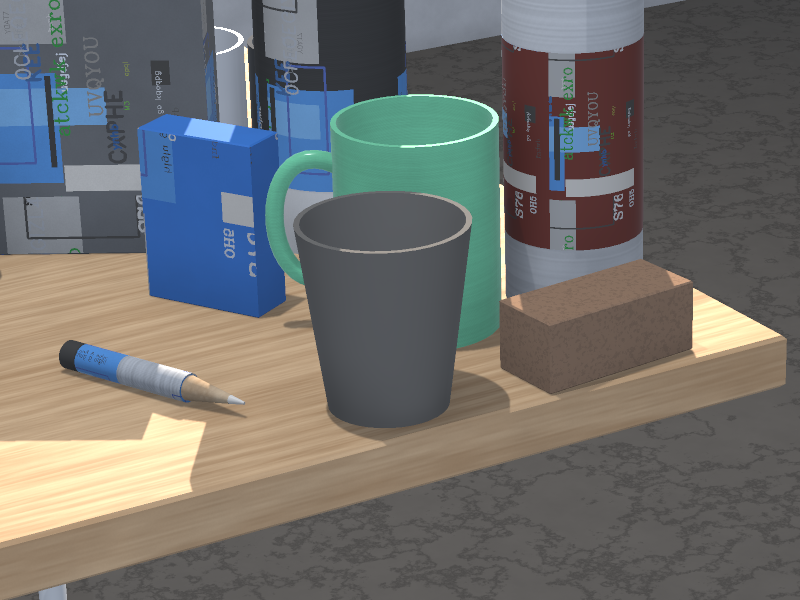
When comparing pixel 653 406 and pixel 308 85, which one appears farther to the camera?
pixel 308 85

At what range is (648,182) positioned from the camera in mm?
4124

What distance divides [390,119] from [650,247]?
246.9 centimetres

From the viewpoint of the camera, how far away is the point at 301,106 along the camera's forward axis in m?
1.484

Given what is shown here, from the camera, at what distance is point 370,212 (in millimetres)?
1326

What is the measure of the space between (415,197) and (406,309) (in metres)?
0.082

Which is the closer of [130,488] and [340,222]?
[130,488]

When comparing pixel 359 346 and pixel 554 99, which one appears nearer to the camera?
pixel 359 346

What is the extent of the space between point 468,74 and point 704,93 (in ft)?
1.423

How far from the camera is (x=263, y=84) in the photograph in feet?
4.918

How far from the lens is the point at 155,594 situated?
9.555 ft

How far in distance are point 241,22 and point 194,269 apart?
10.599ft

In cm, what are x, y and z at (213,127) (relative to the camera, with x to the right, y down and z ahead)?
(-10.2, -9.4, 142.5)

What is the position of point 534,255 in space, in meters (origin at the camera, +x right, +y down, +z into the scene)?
(0.073, -0.024, 1.411)

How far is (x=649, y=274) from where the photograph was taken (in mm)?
1370

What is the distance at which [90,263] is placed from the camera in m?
1.517

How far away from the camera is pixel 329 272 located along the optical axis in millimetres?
1260

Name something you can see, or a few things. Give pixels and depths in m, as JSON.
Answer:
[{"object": "box", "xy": [209, 214], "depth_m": 1.424}, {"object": "marker", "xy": [140, 374], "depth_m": 1.337}]
